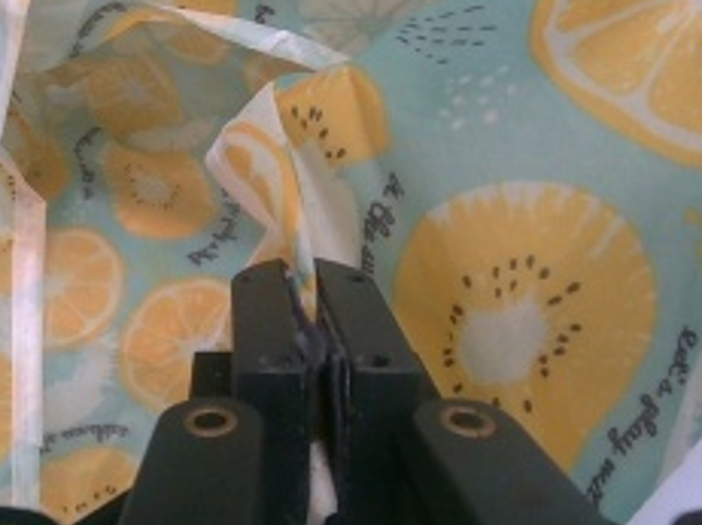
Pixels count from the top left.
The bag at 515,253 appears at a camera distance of 103 millimeters.
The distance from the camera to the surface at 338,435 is 81 millimeters.
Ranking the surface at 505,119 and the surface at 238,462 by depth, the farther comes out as the surface at 505,119.
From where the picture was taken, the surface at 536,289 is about 103 millimeters away.
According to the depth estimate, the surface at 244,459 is 63 millimeters from the camera.
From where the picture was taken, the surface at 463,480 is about 65 millimeters away.
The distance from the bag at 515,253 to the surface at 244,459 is 56 millimeters.
